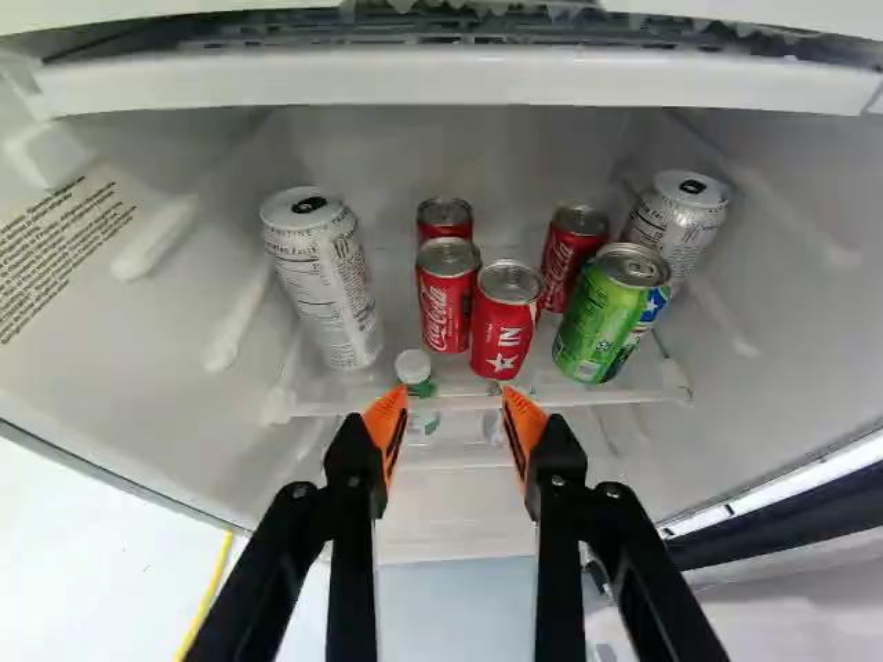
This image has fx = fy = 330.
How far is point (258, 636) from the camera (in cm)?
8.6
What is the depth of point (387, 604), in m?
0.515
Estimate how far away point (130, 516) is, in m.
0.581
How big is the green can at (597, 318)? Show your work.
True span ≈ 12.5 cm
Endpoints: (563, 373), (643, 247)
Apparent span = √((643 − 563)² + (373 − 247)²) = 149 px
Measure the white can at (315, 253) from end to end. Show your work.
True span ≈ 15.3 cm
Endpoints: (302, 187), (340, 368)
Apparent span = √((340 − 302)² + (368 − 187)²) = 185 px
